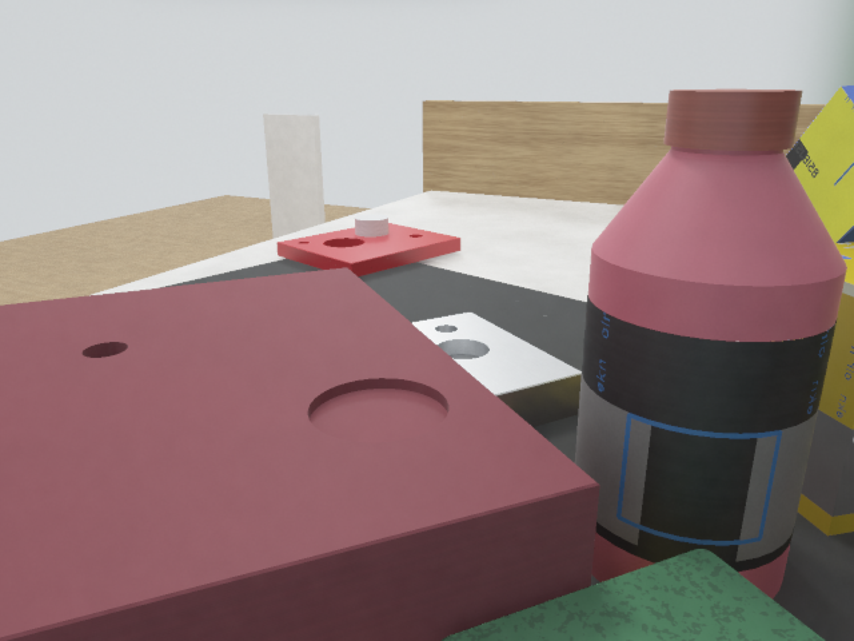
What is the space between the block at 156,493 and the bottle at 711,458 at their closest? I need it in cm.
Approximately 2.1 centimeters.

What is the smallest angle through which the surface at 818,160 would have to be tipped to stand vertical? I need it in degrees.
Approximately 0 degrees.

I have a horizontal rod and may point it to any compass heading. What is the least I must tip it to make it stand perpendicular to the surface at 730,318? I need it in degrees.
Approximately 0 degrees.

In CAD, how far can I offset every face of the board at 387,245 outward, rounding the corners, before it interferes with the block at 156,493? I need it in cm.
Approximately 16.4 centimeters.

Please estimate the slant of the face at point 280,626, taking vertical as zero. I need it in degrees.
Approximately 0 degrees.

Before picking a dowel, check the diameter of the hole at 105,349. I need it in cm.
Approximately 1.4 centimeters.

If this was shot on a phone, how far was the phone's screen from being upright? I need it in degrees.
Approximately 20 degrees.

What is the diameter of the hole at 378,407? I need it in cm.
Approximately 3.8 centimeters.

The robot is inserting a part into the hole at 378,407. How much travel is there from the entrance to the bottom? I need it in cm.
Approximately 0.3 centimeters.

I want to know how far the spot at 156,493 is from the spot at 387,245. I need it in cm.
Approximately 40.9 centimeters.

